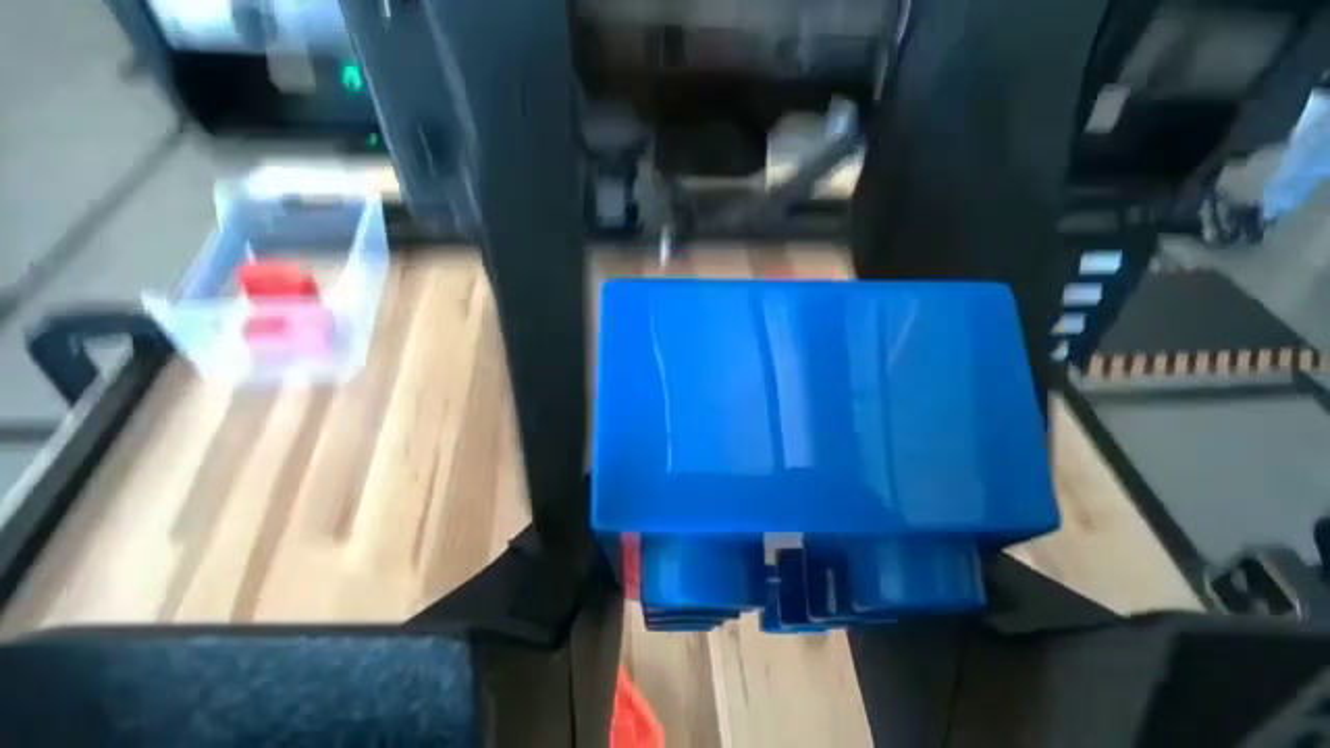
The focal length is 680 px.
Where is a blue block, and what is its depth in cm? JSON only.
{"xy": [819, 408], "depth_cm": 6.4}
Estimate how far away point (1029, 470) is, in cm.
6.2
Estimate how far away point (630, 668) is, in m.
0.380
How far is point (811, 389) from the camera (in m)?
0.064
